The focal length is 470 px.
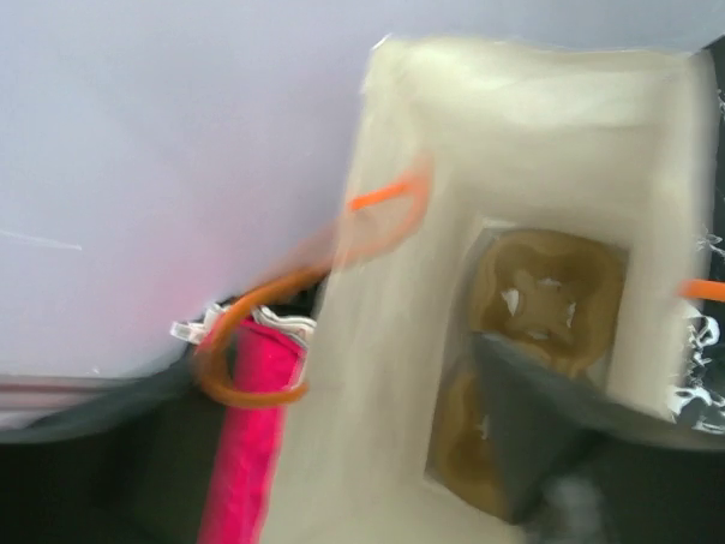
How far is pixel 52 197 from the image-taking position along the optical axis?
0.959 ft

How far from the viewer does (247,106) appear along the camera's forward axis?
0.285 metres

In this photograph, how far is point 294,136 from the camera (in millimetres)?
320

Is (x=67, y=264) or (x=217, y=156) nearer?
(x=217, y=156)

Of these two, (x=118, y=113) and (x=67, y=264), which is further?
(x=67, y=264)

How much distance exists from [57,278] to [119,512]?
14.14 inches

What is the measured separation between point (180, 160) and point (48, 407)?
1.203 feet

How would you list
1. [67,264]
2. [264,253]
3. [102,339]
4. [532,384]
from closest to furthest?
1. [532,384]
2. [67,264]
3. [264,253]
4. [102,339]

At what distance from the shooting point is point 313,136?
32.6 centimetres

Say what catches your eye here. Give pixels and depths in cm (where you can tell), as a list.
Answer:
- paper bag (521, 132)
- brown cup tray (545, 294)
- pink cloth (251, 458): 43.4 cm

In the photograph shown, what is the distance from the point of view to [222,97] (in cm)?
27.4

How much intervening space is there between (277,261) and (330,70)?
217 mm

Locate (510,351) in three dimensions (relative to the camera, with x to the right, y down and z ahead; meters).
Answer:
(0.039, 0.021, 0.121)

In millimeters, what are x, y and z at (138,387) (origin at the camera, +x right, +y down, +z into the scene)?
(-44, 23, 92)

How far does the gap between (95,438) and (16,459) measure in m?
0.015

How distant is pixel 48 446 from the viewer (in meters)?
0.053

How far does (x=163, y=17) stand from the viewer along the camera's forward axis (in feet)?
0.730

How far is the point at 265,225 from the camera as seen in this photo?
399mm
